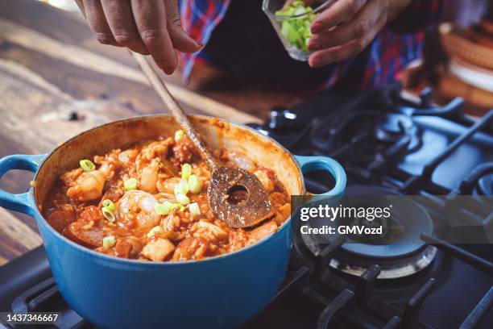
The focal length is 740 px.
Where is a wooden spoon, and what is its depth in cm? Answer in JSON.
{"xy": [224, 181], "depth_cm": 75.0}
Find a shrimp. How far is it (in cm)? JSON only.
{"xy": [89, 183], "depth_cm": 74.0}
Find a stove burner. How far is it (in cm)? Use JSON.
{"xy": [386, 253], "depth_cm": 75.1}
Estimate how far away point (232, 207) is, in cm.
73.7
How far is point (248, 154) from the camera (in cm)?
79.6
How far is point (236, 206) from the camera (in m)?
0.74
